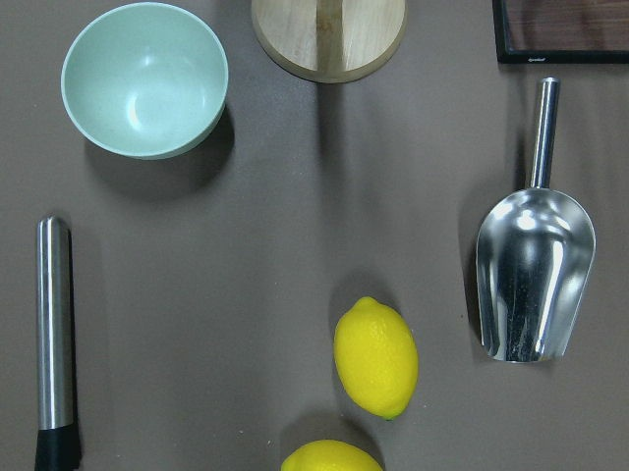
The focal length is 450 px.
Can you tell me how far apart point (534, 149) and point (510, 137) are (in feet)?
0.160

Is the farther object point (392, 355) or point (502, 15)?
point (502, 15)

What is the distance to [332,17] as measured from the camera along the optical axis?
1.409ft

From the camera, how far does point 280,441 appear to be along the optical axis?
14.86 inches

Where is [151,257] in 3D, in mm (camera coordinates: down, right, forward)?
(21, -144, 399)

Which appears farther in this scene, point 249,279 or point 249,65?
point 249,65

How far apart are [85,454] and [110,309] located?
0.118 meters

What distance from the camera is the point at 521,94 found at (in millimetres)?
433

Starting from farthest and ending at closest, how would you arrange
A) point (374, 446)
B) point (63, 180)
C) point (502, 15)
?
point (502, 15) > point (63, 180) > point (374, 446)

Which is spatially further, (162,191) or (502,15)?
(502,15)

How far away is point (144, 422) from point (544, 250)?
361 millimetres

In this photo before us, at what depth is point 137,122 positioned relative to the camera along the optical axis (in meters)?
0.410

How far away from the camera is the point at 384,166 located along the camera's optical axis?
419 millimetres

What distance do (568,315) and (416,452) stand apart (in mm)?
170

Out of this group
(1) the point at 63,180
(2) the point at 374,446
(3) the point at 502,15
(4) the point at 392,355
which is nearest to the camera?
(4) the point at 392,355

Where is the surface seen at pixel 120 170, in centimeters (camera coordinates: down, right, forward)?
(-5.8, -17.7, 41.2)

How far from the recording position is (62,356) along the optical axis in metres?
0.366

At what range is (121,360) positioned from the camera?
1.260ft

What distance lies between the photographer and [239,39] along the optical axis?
436 mm

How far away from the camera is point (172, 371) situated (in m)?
0.384

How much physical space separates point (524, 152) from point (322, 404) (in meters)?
0.293

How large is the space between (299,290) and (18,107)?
0.311m

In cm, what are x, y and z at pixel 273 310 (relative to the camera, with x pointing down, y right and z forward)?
(6.7, -3.6, 39.5)
